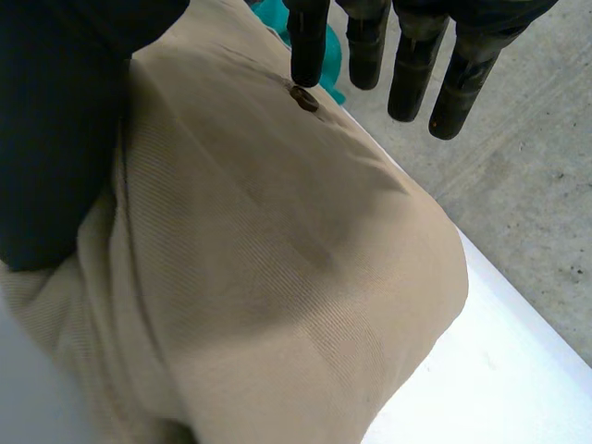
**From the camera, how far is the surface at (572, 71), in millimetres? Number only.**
509

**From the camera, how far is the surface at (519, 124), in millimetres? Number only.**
545

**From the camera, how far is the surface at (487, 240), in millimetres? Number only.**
567

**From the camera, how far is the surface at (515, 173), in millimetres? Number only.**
547

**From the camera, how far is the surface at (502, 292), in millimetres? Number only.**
455

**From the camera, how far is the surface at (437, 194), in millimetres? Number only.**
615

